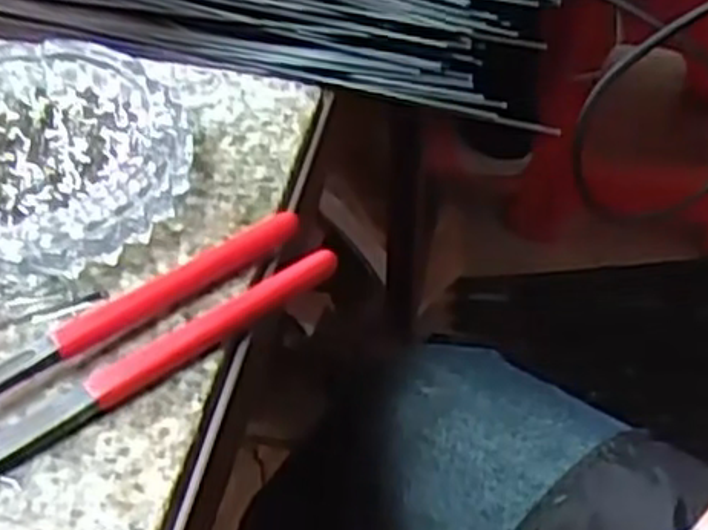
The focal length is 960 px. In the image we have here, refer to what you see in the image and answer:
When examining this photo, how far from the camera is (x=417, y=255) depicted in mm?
1364

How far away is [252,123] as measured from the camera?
46.0 cm

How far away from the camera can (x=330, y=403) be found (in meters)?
1.20

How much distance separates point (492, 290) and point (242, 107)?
1001 mm

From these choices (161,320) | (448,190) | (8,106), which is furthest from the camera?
(448,190)

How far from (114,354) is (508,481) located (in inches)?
8.28

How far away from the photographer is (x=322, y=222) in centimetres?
123.1

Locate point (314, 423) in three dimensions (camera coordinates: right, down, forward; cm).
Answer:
(-4.7, 19.8, 119.7)

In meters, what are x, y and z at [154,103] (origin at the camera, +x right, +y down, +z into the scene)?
(-0.085, -0.069, 0.424)

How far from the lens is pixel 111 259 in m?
0.40

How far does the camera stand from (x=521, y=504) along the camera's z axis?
1.543ft

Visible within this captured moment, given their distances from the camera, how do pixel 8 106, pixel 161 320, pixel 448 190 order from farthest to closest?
pixel 448 190 > pixel 8 106 > pixel 161 320

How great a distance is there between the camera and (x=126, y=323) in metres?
0.38

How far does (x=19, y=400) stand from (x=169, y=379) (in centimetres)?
5.3

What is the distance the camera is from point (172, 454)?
34.5cm

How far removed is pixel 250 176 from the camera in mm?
437

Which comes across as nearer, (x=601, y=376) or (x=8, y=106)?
(x=8, y=106)

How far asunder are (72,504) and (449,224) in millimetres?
1084

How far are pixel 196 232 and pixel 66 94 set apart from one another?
0.311 ft

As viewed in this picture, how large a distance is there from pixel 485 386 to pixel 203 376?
0.20 metres

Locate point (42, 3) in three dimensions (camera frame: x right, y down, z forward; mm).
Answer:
(-162, -136, 525)

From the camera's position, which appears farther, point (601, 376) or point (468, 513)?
point (601, 376)
